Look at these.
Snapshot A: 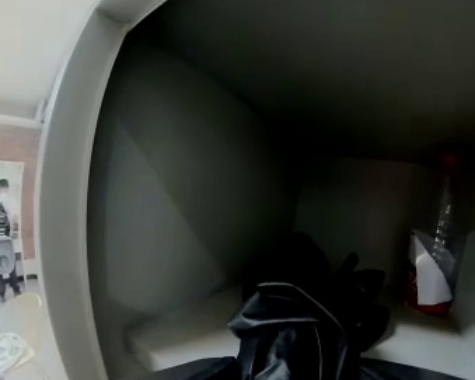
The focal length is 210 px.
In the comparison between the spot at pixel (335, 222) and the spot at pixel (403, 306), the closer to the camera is the spot at pixel (403, 306).
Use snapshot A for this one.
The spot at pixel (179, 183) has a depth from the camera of 0.21 meters.
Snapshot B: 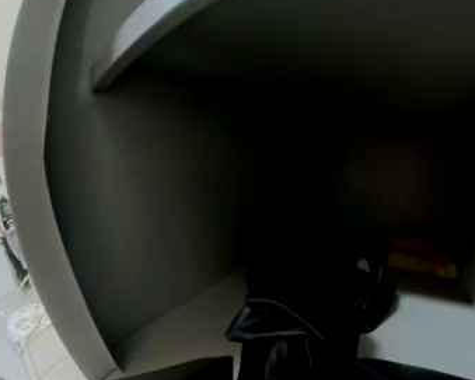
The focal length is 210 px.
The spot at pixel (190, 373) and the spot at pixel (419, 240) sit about 0.34 meters from each other.
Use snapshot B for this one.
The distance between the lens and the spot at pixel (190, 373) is 0.06 meters.
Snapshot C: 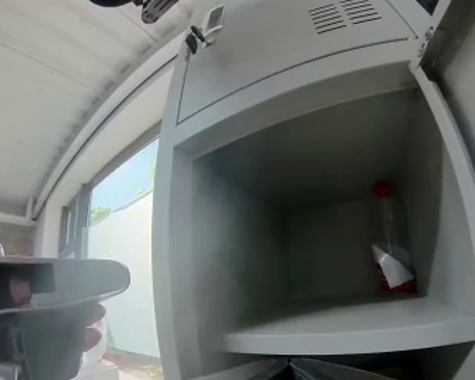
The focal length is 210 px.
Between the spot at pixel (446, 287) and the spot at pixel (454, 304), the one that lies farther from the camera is the spot at pixel (446, 287).
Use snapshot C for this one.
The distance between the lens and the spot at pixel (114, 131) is 1.91 meters.
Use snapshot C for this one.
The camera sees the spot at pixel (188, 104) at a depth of 0.26 meters.
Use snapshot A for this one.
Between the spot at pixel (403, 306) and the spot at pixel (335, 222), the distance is 0.21 meters.
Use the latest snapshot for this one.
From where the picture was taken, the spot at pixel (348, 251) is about 0.45 meters away.
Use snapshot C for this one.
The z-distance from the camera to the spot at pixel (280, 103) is 0.19 meters.
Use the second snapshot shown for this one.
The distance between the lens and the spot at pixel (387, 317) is 0.14 meters.
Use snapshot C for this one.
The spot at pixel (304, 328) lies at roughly 0.18 meters from the camera.
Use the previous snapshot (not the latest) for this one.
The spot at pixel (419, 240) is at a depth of 0.24 meters.
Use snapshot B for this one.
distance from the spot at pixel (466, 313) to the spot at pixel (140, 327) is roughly 0.33 meters
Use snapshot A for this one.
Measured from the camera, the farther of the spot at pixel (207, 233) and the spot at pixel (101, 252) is the spot at pixel (207, 233).
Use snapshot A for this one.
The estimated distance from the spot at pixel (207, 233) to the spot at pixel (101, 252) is 0.11 meters.
